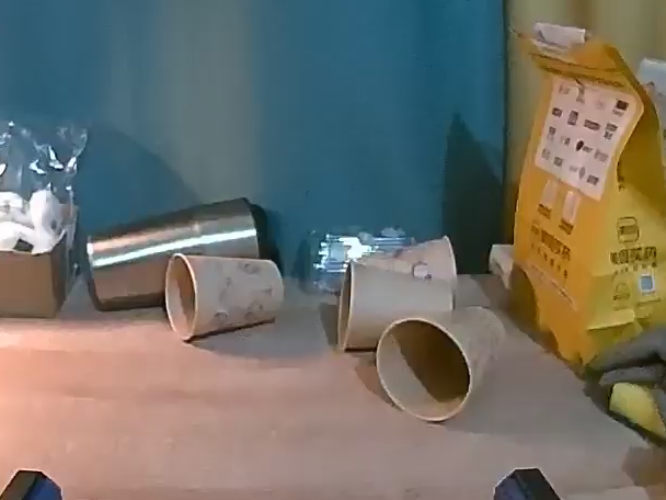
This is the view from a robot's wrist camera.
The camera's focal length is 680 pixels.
approx. length of the cup at (210,292):
103 millimetres
the cup at (210,292) grip opening:
59 millimetres
the cup at (210,292) observed depth:
530 millimetres
